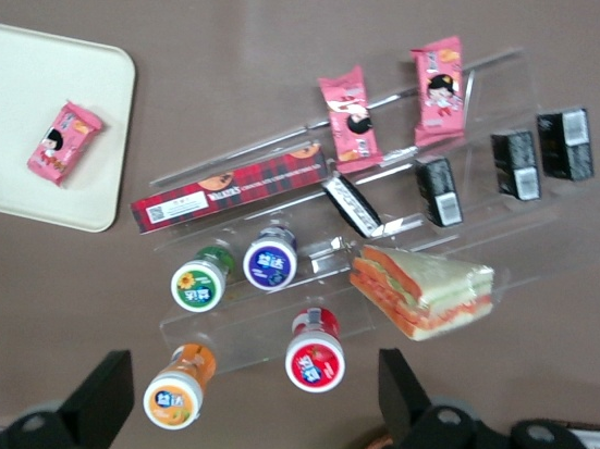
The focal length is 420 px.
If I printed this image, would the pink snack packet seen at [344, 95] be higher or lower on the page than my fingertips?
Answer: Higher.
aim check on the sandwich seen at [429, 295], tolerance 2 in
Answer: No.
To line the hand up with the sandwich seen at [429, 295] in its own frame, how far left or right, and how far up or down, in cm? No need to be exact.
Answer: right 13, down 4
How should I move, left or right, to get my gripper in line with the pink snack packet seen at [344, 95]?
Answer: right
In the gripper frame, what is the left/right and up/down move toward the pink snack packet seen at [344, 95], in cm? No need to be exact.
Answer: right 8, up 15
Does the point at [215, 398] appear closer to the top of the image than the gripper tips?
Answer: No.
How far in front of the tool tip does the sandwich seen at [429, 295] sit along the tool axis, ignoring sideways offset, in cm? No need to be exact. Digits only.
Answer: 19
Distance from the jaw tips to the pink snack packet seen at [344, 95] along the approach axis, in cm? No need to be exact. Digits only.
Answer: 37
